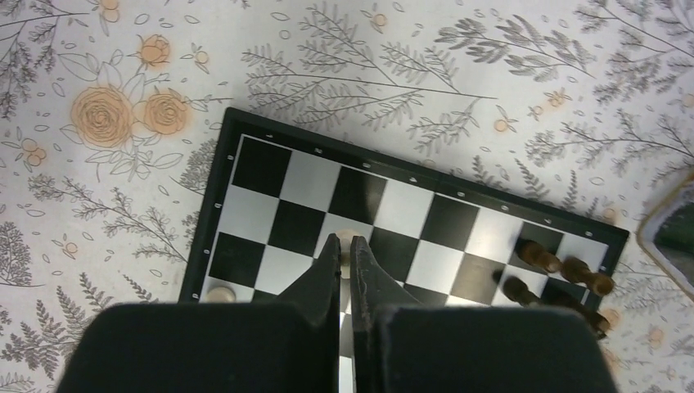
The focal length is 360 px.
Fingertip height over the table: 10 centimetres
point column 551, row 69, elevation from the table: 0 centimetres
